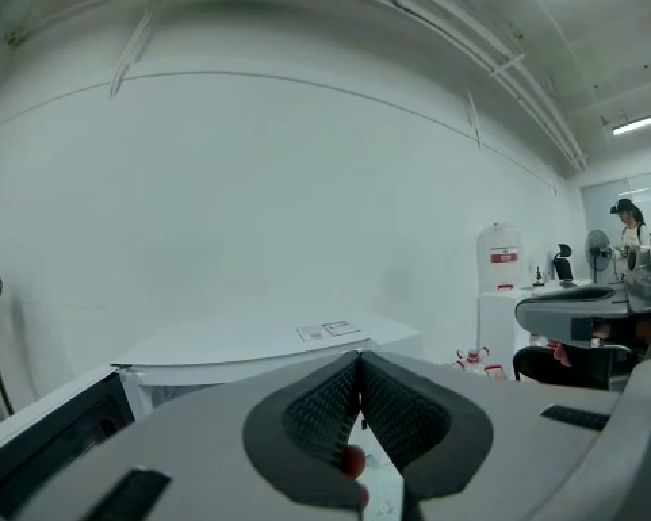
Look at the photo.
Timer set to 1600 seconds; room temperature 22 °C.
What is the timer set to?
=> 1600 seconds
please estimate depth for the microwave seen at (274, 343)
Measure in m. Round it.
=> 0.28
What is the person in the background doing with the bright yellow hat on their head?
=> The hat is dark, not yellow
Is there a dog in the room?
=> No
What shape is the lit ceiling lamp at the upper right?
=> A long, straight bar
